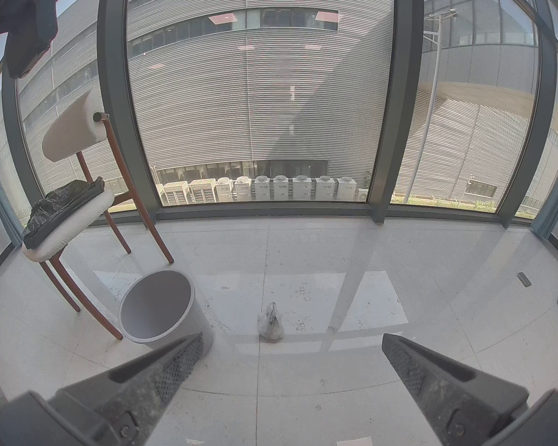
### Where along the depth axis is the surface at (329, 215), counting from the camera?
115.9 cm

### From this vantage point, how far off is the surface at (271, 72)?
82.9 cm

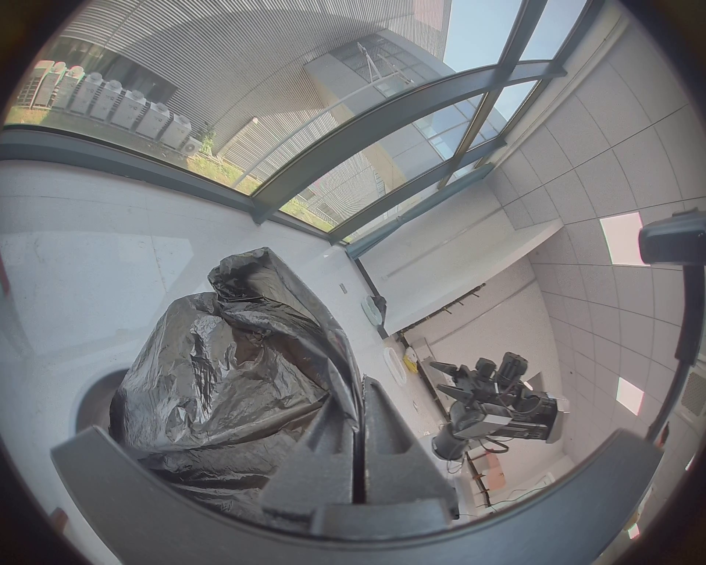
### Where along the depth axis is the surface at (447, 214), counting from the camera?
300.6 cm

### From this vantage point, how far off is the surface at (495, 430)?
30.8 cm

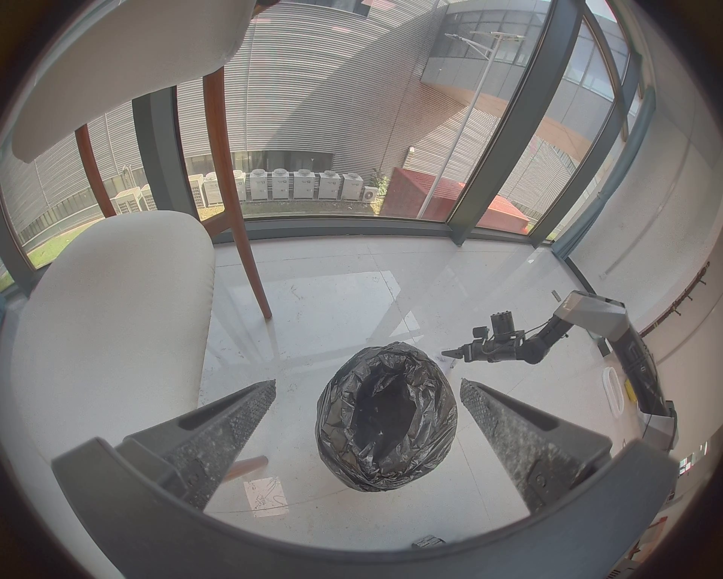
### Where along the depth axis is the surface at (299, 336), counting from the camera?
59.6 cm

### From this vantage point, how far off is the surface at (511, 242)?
158.1 cm

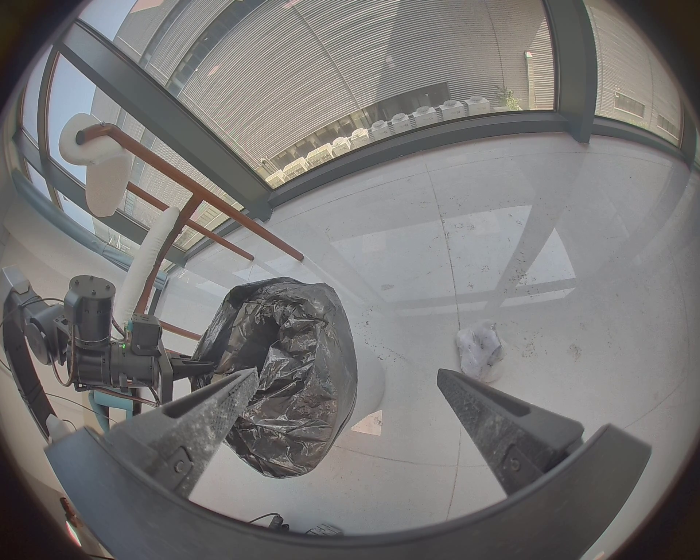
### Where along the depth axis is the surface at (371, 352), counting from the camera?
42.0 cm

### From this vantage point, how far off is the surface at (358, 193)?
67.4 cm

